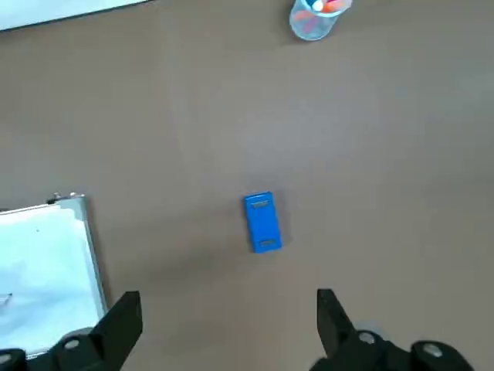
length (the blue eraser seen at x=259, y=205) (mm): 106
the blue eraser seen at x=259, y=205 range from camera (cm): 54.8
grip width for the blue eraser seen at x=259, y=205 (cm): 5.4
